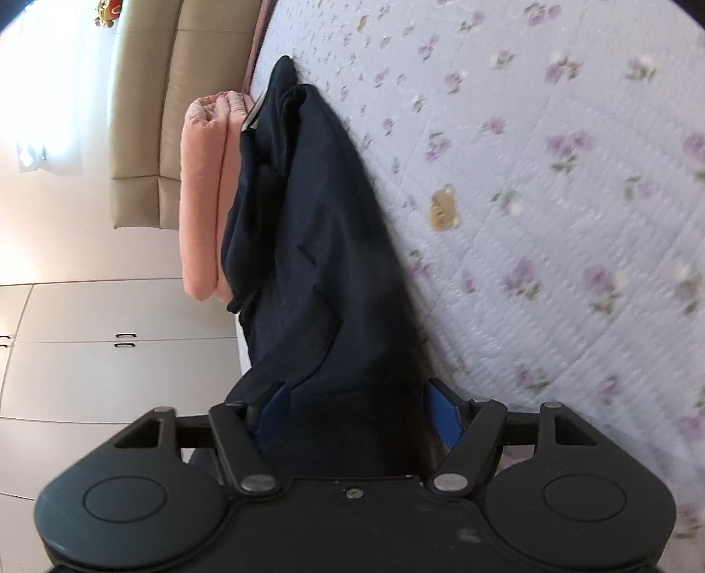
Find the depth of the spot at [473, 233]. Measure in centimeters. Roughly 12.6 centimeters
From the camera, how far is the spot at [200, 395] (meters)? Roughly 1.447 meters
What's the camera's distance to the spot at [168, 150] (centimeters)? Roughly 107.5 centimeters
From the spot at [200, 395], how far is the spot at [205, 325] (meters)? Roughly 0.442 meters
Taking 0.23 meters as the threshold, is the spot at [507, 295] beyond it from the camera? No
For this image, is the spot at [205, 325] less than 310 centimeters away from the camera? Yes
